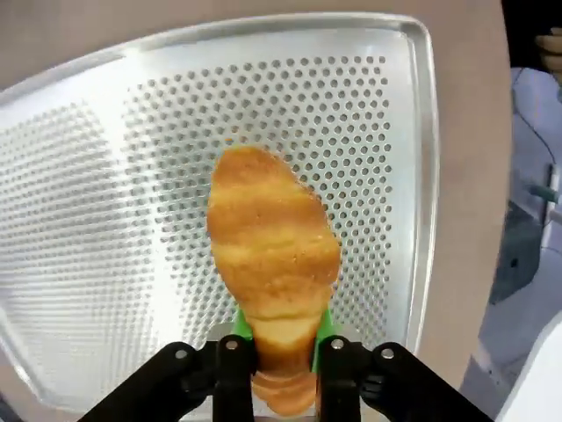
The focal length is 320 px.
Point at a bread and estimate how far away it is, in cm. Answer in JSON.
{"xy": [274, 245], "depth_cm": 10.9}
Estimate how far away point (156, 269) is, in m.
0.211
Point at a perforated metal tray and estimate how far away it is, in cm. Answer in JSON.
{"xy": [114, 136], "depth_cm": 17.5}
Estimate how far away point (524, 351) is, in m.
1.637
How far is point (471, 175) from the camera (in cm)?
20.7
